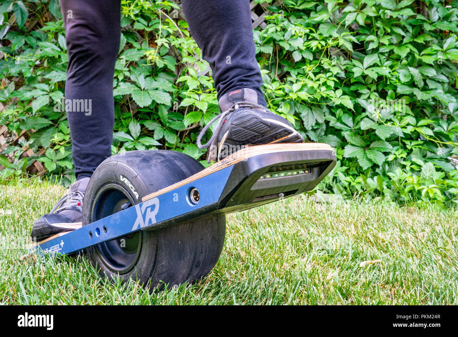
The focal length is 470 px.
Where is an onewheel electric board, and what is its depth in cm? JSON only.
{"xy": [181, 207], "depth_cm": 90.5}
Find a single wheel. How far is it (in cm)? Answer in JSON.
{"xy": [147, 245], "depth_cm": 97.9}
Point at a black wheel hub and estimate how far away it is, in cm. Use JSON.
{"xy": [120, 245], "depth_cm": 109.8}
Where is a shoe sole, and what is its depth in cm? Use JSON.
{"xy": [255, 133], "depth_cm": 89.0}
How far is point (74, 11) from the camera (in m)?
1.17
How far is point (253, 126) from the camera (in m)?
0.88
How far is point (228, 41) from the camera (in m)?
0.91
